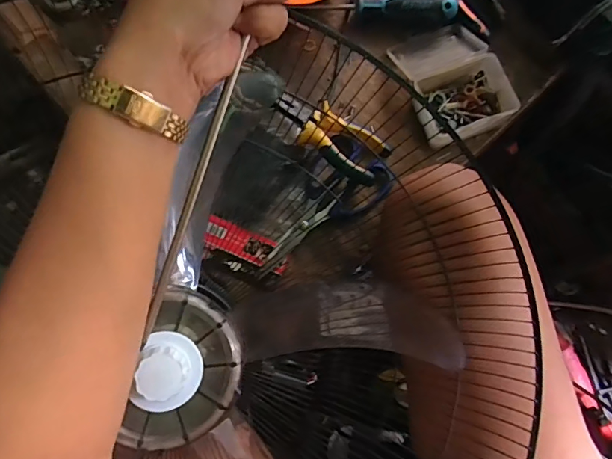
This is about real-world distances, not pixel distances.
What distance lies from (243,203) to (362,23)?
244 millimetres

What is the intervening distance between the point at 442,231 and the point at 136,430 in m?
0.275

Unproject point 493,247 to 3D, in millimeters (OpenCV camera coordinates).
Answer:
(149, 14, 359)

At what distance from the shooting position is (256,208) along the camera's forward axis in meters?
0.500

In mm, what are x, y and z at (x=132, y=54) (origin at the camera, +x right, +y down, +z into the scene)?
(-80, -81, 209)

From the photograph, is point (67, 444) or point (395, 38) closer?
point (67, 444)

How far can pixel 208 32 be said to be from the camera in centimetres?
21.8

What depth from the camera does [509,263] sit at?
0.352m

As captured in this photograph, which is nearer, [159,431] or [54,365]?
[54,365]

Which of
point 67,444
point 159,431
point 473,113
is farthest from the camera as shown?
point 473,113

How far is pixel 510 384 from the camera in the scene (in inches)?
14.10

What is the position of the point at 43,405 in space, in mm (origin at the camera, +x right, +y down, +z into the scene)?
(-129, 87, 227)

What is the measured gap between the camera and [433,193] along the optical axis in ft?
1.258

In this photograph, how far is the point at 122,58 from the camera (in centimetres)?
20.9

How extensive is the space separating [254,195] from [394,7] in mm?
261

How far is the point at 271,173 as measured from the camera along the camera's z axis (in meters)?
0.500

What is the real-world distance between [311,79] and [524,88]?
25.3cm

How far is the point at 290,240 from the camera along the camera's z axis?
491 millimetres

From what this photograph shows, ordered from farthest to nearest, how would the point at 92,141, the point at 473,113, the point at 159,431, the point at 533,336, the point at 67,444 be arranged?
1. the point at 473,113
2. the point at 533,336
3. the point at 159,431
4. the point at 67,444
5. the point at 92,141

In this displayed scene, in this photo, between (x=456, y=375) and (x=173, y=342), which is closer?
(x=173, y=342)

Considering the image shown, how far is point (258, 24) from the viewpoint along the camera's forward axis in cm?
24.5

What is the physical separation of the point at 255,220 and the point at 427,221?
0.637 ft

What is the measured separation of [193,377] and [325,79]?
1.176 feet
